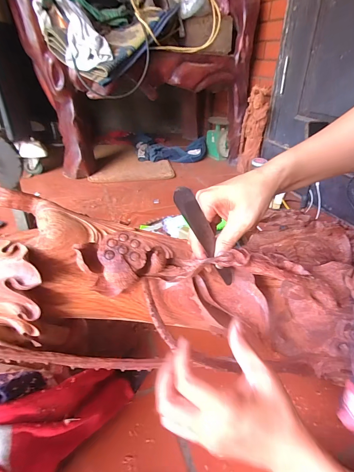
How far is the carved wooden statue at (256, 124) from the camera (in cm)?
127.2
